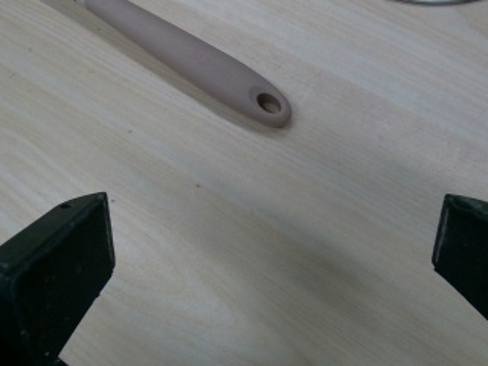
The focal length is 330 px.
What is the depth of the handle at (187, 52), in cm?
18.3
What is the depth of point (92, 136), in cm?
17.9
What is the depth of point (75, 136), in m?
0.180
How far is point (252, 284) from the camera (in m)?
0.157
